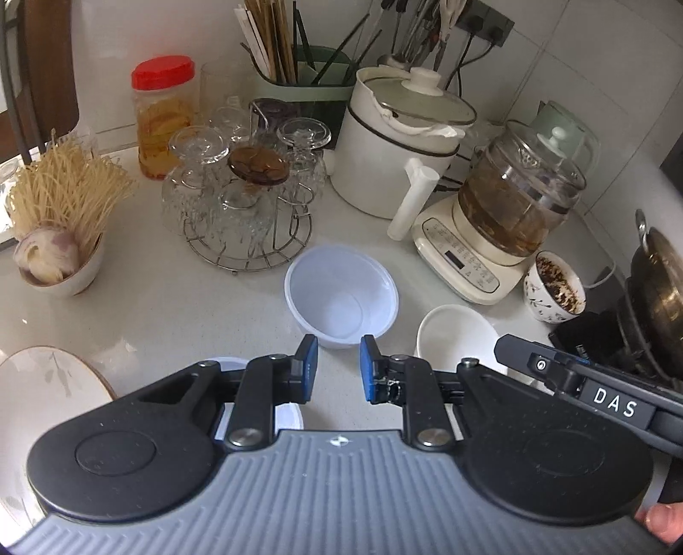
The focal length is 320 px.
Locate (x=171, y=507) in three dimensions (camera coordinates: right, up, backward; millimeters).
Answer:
(-28, -40, -36)

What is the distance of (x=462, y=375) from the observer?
91mm

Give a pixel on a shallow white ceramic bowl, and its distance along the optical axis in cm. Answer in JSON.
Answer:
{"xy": [455, 337], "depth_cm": 36.8}

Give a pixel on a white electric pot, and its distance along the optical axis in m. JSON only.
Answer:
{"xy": [397, 150], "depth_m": 0.377}

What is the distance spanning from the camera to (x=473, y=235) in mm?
434

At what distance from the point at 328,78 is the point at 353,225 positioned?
236 mm

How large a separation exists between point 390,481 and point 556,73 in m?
1.080

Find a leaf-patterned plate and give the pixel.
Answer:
(43, 384)

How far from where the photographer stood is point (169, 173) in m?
0.300

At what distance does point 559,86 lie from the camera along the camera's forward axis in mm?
674

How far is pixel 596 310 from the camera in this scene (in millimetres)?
500

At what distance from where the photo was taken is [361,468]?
52mm

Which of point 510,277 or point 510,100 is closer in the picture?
point 510,277

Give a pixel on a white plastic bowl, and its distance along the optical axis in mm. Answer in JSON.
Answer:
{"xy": [342, 299], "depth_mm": 373}

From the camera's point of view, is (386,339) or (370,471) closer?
(370,471)

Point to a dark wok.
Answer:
[658, 273]

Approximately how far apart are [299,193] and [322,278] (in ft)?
0.354

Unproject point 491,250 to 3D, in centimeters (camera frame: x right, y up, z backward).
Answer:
(21.3, 2.6, -42.5)

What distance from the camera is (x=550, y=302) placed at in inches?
15.36

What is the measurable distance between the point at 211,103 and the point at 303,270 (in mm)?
285

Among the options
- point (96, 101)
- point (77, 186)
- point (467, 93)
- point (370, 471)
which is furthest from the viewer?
point (467, 93)

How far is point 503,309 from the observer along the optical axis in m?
0.439
